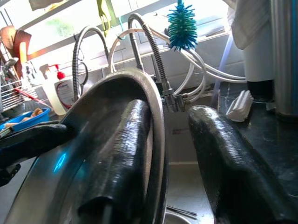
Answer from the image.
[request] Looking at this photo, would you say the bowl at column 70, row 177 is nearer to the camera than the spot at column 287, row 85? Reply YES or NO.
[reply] YES
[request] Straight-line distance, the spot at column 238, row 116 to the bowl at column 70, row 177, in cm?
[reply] 25.6 cm
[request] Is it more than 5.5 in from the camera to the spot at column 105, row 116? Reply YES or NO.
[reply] YES
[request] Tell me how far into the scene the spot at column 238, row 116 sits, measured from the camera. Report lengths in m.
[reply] 0.294 m
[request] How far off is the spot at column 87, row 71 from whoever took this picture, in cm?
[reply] 63.0 cm
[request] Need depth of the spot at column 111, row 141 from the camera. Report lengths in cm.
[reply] 6.7 cm
